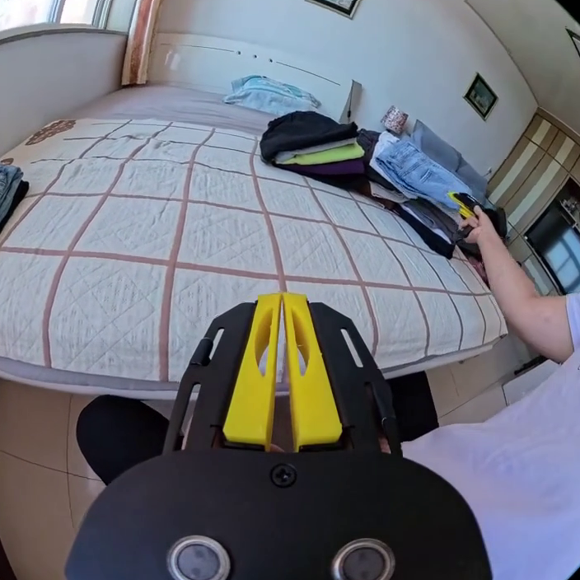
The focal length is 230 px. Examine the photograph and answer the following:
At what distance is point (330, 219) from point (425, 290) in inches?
13.10

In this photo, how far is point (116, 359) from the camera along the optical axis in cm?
25.3

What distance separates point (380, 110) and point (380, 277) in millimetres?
2533

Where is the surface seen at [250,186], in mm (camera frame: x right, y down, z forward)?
(-105, -281, 585)

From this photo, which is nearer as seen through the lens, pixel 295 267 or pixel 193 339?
pixel 193 339

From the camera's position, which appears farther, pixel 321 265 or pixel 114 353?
pixel 321 265

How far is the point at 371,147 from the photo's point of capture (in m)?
0.804

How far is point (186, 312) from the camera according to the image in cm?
30.7

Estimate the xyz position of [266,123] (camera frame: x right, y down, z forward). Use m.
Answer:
(-0.124, -1.003, 1.175)

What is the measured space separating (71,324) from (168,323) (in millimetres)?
150

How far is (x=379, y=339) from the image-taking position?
43.6cm

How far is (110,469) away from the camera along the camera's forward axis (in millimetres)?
218

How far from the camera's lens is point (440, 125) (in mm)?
2120

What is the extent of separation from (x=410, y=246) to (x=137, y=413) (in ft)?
2.880

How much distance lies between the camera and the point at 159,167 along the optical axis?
506 mm

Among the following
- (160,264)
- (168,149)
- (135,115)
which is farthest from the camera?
(135,115)

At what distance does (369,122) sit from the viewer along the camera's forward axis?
6.841 ft

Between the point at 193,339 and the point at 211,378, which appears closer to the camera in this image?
the point at 211,378

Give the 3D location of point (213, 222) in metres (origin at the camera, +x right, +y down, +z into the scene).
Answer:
(-0.151, -0.138, 0.436)

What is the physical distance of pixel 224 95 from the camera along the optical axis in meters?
1.490

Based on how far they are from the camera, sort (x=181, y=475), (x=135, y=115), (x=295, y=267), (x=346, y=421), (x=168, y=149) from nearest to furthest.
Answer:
(x=181, y=475) → (x=346, y=421) → (x=295, y=267) → (x=168, y=149) → (x=135, y=115)

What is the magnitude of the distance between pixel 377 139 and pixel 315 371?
3.540 feet

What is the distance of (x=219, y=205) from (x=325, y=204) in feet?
1.099
